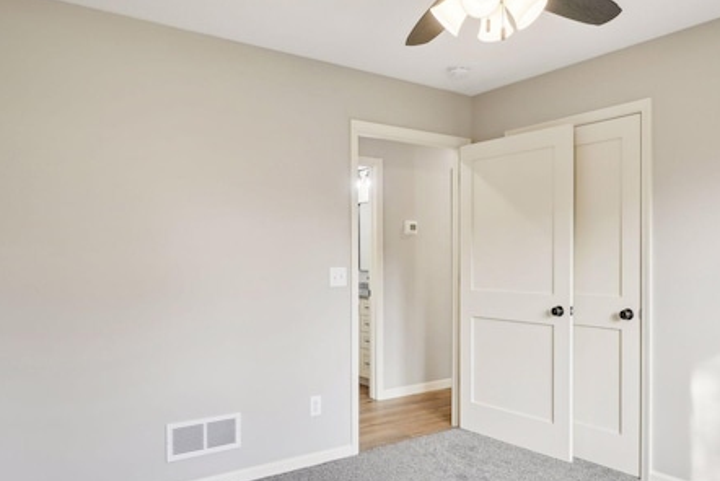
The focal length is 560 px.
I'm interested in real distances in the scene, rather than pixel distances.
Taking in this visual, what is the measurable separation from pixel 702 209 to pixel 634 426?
1.26 metres

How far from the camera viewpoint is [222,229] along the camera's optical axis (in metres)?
3.08

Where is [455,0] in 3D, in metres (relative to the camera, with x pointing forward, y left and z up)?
(1.80, -0.31, 0.76)

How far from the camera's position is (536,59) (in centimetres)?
338

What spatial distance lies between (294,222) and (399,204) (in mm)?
1942

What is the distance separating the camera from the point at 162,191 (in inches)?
115

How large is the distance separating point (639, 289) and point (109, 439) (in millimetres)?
2890

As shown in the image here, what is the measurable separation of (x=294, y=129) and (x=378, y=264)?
193cm

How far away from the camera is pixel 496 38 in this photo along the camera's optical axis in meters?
1.85

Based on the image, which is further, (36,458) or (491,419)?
(491,419)

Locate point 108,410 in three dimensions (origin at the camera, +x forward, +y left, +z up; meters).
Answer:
(2.73, 1.22, -0.82)

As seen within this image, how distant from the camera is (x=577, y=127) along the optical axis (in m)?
3.42

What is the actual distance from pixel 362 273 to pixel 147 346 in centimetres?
276

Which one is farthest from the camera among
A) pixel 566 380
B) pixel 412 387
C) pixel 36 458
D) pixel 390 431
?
pixel 412 387

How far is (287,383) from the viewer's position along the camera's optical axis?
10.8 ft

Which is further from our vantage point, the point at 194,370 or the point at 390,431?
the point at 390,431

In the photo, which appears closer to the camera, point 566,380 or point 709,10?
point 709,10

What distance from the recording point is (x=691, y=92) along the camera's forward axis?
9.36 feet

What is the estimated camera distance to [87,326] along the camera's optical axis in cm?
270

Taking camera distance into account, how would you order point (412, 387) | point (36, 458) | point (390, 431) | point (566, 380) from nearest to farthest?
point (36, 458) → point (566, 380) → point (390, 431) → point (412, 387)

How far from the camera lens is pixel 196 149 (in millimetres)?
3033

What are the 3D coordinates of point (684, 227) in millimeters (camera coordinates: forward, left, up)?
(2864, -1717, 68)

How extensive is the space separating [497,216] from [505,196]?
14 centimetres
